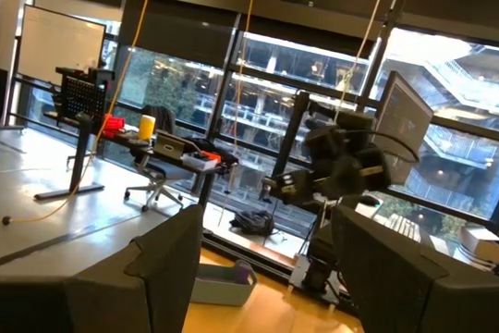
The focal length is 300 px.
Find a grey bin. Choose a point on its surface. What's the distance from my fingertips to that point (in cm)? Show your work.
Where the fingertips would meet: at (266, 221), depth ≈ 11.0 cm
Grey bin: at (224, 283), depth ≈ 59.9 cm
Ahead = object depth - fingertip depth = 59.9 - 11.0 = 48.9 cm
Right of the fingertips ≈ -3.9 cm
Down from the fingertips ≈ 21.0 cm
Straight-line distance = √(ahead² + right² + down²) = √(48.9² + (-3.9)² + 21.0²) = 53.4 cm
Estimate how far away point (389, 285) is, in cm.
7.0
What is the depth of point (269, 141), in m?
3.597
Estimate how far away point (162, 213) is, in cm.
314.8
